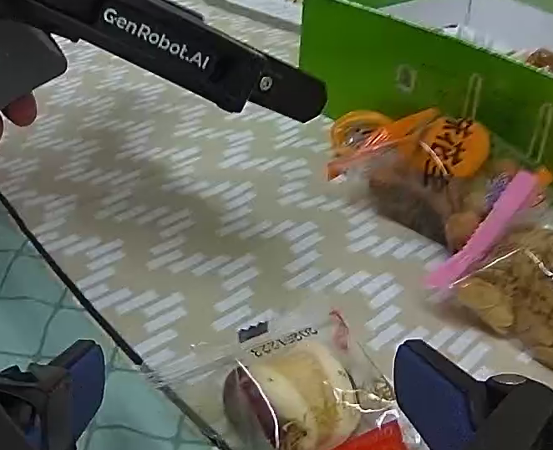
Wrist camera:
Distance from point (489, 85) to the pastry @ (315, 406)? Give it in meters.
About 0.177 m.

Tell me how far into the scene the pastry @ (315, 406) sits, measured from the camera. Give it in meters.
Roughly 0.159 m.

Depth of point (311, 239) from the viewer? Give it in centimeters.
Maybe 25.8 cm.

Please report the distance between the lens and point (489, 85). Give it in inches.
Maybe 10.5 in.

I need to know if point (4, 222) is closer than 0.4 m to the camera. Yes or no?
Yes.

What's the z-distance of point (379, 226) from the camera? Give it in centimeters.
About 26.8 cm from the camera.

